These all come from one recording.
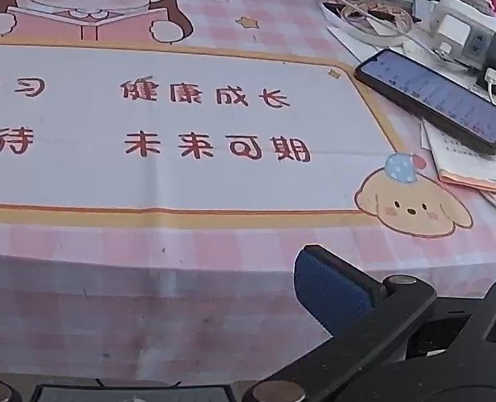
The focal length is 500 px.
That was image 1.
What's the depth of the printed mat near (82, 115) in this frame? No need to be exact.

333mm

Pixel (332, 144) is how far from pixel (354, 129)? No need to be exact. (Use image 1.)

34mm

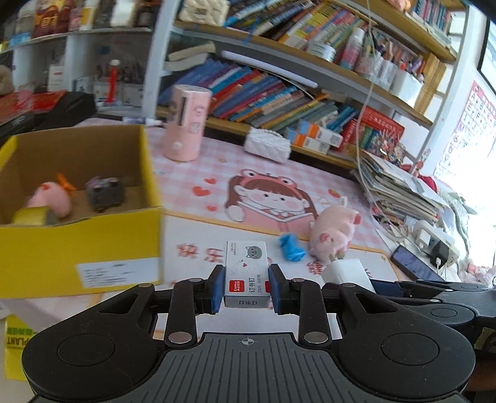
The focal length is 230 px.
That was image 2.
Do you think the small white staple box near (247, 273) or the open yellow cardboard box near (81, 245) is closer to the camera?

The small white staple box

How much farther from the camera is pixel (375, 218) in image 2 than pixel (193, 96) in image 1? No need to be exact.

163mm

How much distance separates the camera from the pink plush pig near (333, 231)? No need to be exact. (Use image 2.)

346mm

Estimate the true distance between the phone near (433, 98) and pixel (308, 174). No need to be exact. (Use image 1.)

177mm

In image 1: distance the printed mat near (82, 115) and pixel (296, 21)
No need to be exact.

297mm

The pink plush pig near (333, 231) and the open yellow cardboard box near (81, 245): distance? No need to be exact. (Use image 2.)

334mm

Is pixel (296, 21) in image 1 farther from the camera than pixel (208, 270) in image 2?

Yes

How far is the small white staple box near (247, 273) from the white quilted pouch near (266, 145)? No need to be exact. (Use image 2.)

508mm

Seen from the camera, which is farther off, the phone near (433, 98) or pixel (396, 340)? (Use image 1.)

The phone near (433, 98)

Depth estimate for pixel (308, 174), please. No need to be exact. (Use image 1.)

349mm

